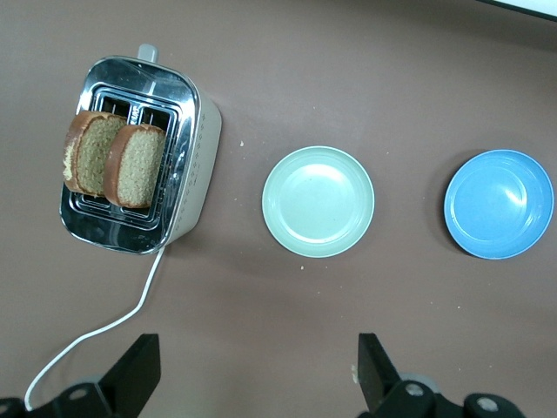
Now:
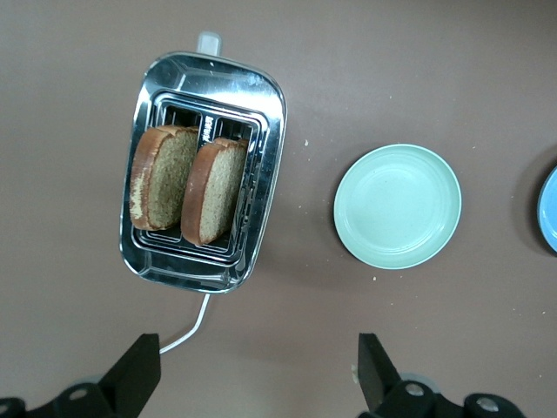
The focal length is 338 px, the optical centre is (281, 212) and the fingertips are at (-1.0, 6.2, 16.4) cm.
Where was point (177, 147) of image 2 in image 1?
[111, 129]
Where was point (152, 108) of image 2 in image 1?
[93, 98]
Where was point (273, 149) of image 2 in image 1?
[186, 133]
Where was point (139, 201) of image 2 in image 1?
[70, 165]
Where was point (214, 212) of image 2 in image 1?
[136, 181]
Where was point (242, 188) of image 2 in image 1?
[162, 165]
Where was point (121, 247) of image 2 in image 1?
[60, 210]
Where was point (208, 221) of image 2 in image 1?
[128, 187]
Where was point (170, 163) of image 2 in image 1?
[102, 140]
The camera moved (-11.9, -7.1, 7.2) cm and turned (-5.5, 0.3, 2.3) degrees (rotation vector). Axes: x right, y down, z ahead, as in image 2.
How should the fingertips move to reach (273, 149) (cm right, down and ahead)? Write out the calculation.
Match in image 1: (186, 133)
Lens distortion: small
Without the rotation = (186, 133) rotated by (5.5, -0.3, -2.3) degrees = (178, 102)
Shift in x = 178 - 273 = -95 px
Pixels from centre = 178 - 281 = -103 px
Depth = (focal length * move right - pixels from centre * move ahead) / shift = (338 * (-11.9) - (-103) * 7.2) / (-95) = (-4022.2 - (-741.6)) / (-95) = -3280.6 / (-95) = 34.5 cm
Right of the camera = (x - centre x) * depth / focal length = (273 - 281) * 34.5 / 338 = -0.8 cm
Down from the camera = (y - centre y) * depth / focal length = (149 - 212) * 34.5 / 338 = -6.4 cm
From the fingertips = (right, down, depth) - fingertips = (-0.8, -6.4, 34.5) - (-1.0, 6.2, 16.4) = (0.2, -12.6, 18.1) cm
If I closed now, would that point be between the fingertips? no
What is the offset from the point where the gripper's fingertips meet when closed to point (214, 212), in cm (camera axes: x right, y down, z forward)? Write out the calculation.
Match in image 1: (136, 181)
Lens distortion: small
Without the rotation = (136, 181) rotated by (5.5, -0.3, -2.3) degrees = (130, 154)
Shift in x = 130 - 214 = -84 px
Pixels from centre = 130 - 281 = -151 px
Depth = (focal length * move right - pixels from centre * move ahead) / shift = (338 * (-11.9) - (-151) * 7.2) / (-84) = (-4022.2 - (-1087.2)) / (-84) = -2935 / (-84) = 34.9 cm
Right of the camera = (x - centre x) * depth / focal length = (214 - 281) * 34.9 / 338 = -6.9 cm
Down from the camera = (y - centre y) * depth / focal length = (212 - 212) * 34.9 / 338 = 0.0 cm
From the fingertips = (right, down, depth) - fingertips = (-6.9, 0.0, 34.9) - (-1.0, 6.2, 16.4) = (-5.9, -6.2, 18.5) cm
If I closed now, would that point be between the fingertips? no
